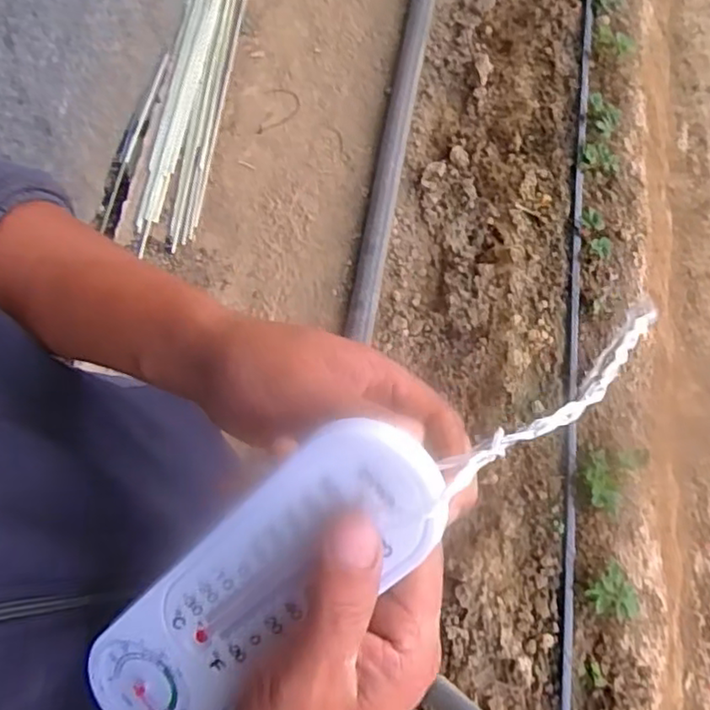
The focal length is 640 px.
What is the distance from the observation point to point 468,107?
179.2 cm

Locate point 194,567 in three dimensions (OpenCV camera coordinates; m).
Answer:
(-0.071, 0.094, 0.300)

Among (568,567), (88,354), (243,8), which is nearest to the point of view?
(88,354)

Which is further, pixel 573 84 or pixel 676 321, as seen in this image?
pixel 676 321

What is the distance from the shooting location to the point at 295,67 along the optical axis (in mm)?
1862

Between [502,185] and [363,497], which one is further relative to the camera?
[502,185]

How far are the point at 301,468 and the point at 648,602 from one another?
4.466ft

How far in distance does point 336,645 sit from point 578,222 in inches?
59.22

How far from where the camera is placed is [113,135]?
1.689m

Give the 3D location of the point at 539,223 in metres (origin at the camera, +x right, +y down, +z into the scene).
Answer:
(0.467, -0.335, 1.575)

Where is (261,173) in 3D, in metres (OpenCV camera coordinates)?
(-0.259, -0.510, 1.760)

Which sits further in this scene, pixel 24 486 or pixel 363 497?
pixel 24 486

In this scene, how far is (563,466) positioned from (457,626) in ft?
1.352

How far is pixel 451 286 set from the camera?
1.611m

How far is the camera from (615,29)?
174.6cm

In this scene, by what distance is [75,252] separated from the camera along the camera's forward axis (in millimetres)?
388

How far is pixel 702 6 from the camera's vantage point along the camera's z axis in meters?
2.252

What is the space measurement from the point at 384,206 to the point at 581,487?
2.774 feet

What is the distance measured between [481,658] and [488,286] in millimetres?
817

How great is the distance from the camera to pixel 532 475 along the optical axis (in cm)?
144.8

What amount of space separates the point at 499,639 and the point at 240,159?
1.348 metres

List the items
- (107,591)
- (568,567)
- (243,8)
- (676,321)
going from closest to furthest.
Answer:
1. (107,591)
2. (568,567)
3. (243,8)
4. (676,321)

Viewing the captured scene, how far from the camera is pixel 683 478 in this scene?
179.4 cm
